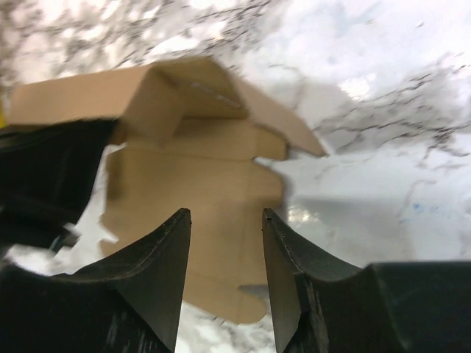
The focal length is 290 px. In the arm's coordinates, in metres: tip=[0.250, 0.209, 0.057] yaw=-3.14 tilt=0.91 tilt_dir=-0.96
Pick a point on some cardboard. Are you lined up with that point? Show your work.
Cardboard: at (196, 124)
Going straight down, the gripper lands at: (263, 201)
Gap right in the picture ≈ -0.049 m
Gap up in the picture ≈ 0.047 m
Picture right, in the arm's axes = (cos(yaw), sin(yaw)) = (cos(-3.14), sin(-3.14)) = (-1.000, -0.002)
Picture up, in the arm's axes = (-sin(yaw), cos(yaw)) = (0.002, -1.000)
Move = gap right × picture right + gap up × picture up = -0.049 × (-1.000, -0.002) + 0.047 × (0.002, -1.000) = (0.049, -0.047) m
Goal = tip + move = (0.250, 0.209) + (0.049, -0.047) = (0.299, 0.162) m
Length of the move = √(0.049² + (-0.047)²) = 0.068 m
Lined up (within 0.02 m)? 0.068 ≥ 0.02, so no
